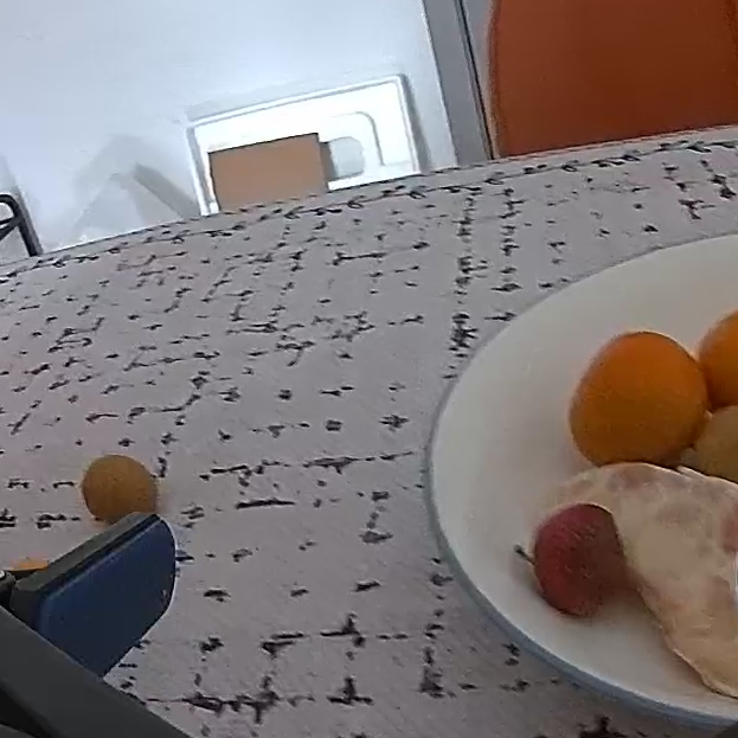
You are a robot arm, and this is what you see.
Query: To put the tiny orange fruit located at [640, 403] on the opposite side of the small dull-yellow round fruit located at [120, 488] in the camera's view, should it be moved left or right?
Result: left
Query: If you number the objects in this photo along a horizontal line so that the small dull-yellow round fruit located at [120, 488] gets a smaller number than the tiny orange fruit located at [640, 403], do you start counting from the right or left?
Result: left
